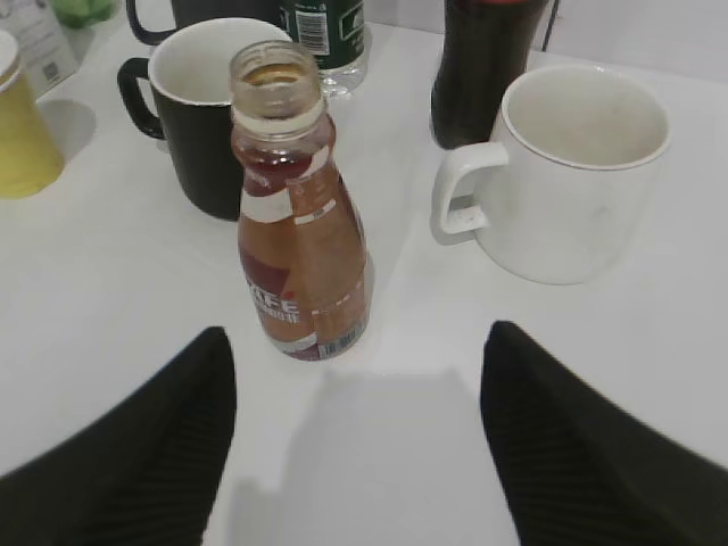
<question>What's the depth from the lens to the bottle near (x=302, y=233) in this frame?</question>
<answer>Approx. 208 millimetres</answer>
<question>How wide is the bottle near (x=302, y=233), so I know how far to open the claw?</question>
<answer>Approx. 41 millimetres</answer>
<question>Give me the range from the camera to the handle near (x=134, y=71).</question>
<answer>Approx. 324 millimetres</answer>
